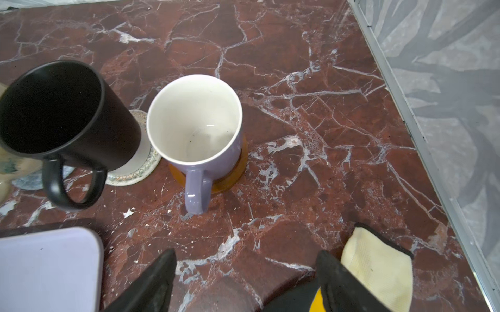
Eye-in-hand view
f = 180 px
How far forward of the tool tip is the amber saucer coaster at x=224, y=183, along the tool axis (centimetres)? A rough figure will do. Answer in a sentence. Only counting the approach direction, the amber saucer coaster at x=224, y=183 is forward of the fingertip plane by 13 centimetres.
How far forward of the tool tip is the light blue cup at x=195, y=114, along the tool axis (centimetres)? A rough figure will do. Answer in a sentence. Only counting the approach direction, the light blue cup at x=195, y=114 is forward of the fingertip plane by 15 centimetres.
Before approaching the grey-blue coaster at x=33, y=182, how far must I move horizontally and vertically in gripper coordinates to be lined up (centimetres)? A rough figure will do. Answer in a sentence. The in-plane displacement from the gripper axis to the grey-blue coaster at x=33, y=182 amounts to 27 centimetres left and 5 centimetres down.
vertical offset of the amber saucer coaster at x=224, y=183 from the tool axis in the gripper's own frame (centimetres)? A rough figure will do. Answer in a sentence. The TCP, moving up or down in gripper coordinates to center on the amber saucer coaster at x=224, y=183, needs to go 4 centimetres down.
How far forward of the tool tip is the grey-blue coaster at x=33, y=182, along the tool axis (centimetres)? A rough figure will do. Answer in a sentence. Only counting the approach direction, the grey-blue coaster at x=33, y=182 is forward of the fingertip plane by 13 centimetres.
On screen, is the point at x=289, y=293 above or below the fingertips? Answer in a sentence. In the frame, the point at x=289, y=293 is below the fingertips.
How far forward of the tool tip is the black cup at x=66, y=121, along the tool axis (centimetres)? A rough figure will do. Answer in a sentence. Only counting the approach direction, the black cup at x=66, y=121 is forward of the fingertip plane by 13 centimetres.
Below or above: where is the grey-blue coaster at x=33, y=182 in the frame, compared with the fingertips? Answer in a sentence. The grey-blue coaster at x=33, y=182 appears above the fingertips in the frame.
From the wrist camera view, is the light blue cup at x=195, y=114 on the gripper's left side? Yes
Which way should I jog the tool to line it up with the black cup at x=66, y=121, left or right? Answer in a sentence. In this image, the black cup at x=66, y=121 sits on the gripper's left.
